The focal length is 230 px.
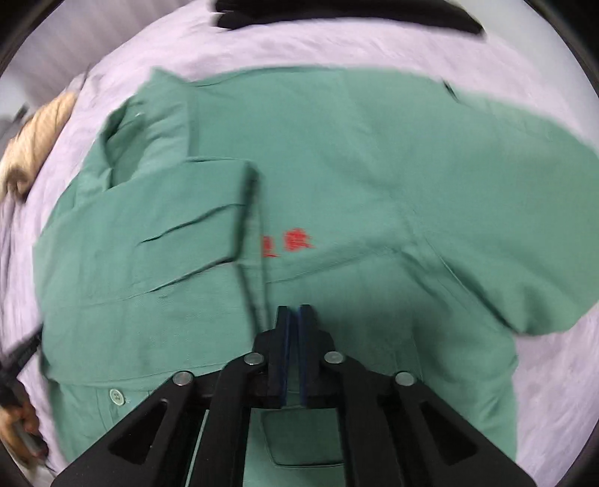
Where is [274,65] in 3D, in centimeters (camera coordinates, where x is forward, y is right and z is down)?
(17.0, -1.8, -18.6)

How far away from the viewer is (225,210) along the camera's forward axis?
125mm

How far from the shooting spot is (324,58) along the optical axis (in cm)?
15.9

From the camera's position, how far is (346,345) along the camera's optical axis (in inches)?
4.18

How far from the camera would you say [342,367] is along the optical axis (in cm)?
7.0

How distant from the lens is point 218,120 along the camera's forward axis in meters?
0.165

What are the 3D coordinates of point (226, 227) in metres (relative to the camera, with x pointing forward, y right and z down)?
(0.122, -0.037, -0.015)

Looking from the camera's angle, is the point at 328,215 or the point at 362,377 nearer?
the point at 362,377

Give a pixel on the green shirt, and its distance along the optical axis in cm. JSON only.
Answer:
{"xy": [337, 180], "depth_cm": 13.2}

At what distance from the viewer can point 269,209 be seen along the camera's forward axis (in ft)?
0.435

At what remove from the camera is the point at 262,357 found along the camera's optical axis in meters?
0.075

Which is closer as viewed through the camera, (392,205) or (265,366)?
(265,366)

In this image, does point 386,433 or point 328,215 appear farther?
point 328,215

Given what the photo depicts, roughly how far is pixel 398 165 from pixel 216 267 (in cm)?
12.5

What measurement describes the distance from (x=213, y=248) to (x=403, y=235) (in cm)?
10.3

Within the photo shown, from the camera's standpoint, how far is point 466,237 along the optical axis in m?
0.108

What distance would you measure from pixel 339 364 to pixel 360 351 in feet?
0.128

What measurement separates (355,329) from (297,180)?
0.091 metres
